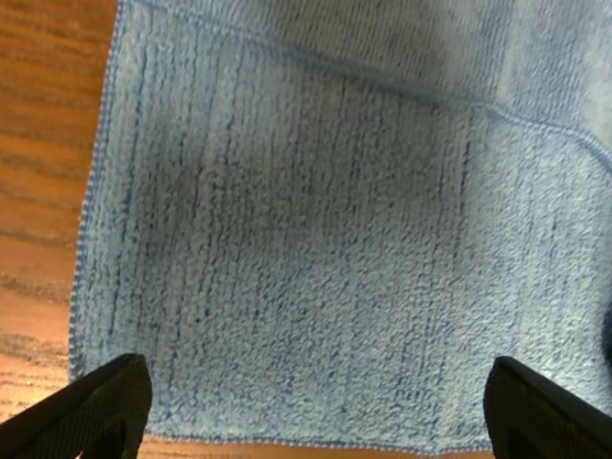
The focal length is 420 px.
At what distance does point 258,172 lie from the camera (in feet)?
0.474

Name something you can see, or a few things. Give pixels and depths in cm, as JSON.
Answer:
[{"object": "cloth", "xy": [324, 242], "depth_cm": 15.2}]

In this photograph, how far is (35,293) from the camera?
0.128m

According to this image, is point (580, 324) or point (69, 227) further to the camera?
point (580, 324)

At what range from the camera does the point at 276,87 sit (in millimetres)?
146

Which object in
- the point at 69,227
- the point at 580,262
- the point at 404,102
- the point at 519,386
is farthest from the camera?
the point at 580,262

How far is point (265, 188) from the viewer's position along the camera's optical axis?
0.145 m

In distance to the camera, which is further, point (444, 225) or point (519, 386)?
point (444, 225)

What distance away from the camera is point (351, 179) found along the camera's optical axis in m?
0.154

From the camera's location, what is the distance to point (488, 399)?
9.4 centimetres

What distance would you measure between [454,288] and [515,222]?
1.57 inches

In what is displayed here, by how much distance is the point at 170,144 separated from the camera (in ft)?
0.453

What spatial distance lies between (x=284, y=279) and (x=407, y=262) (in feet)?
0.161

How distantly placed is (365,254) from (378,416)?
63mm

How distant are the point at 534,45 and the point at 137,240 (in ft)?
0.582

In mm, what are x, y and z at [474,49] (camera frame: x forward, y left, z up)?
(166, -69, 73)

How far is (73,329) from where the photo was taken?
0.131 metres

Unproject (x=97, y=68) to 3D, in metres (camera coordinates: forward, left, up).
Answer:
(0.131, 0.066, 0.051)
